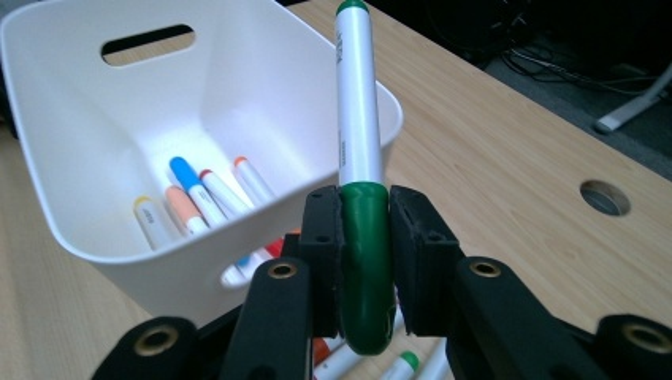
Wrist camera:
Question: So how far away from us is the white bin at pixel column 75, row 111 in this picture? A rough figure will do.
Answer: around 11 inches

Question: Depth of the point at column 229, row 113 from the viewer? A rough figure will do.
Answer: around 15 inches

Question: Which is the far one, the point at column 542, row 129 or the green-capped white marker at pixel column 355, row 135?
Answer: the point at column 542, row 129

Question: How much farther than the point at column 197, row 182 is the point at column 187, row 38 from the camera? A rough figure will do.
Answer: around 7 inches

